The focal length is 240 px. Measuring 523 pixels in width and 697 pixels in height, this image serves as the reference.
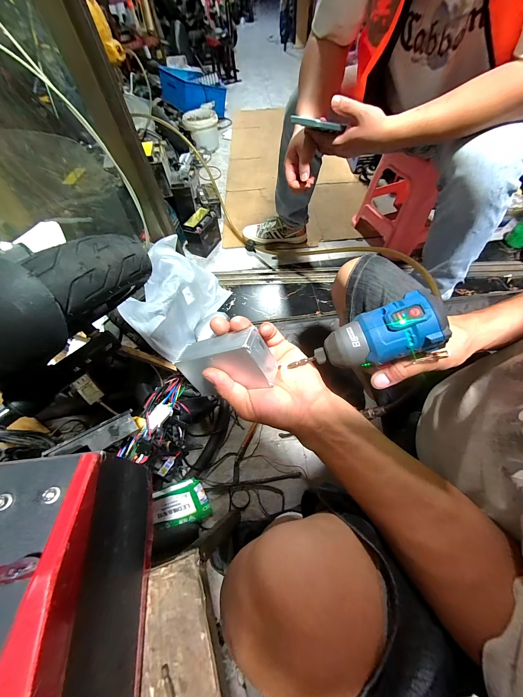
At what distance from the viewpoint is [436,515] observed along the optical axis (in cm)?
21.7

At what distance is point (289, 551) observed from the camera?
0.672ft

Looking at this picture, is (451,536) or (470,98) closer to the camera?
(451,536)

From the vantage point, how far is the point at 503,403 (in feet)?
0.830

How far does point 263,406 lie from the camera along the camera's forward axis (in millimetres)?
264

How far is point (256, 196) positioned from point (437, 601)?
4.696 ft

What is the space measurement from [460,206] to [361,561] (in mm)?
642

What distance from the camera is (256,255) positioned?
101.4cm

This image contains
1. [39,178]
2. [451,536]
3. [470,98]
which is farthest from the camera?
[39,178]

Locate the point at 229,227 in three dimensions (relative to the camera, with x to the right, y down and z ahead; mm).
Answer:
(-147, -557, 1111)

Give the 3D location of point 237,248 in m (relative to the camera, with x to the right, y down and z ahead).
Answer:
(-0.104, -0.428, 1.035)

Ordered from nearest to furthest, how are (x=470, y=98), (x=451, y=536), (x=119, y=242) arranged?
(x=451, y=536) → (x=119, y=242) → (x=470, y=98)

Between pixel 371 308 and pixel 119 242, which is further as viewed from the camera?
pixel 371 308

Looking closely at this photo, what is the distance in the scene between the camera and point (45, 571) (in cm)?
13.0

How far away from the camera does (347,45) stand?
0.526m

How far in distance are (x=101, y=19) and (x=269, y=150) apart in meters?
1.031

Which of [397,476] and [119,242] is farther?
[119,242]

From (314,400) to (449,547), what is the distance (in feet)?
0.531

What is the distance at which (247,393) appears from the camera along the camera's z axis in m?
0.272

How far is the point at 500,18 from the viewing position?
396 mm

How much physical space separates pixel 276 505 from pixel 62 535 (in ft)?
1.993

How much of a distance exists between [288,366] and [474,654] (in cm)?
27.7

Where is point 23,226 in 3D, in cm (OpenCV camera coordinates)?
(-105.4, -54.1, 107.3)
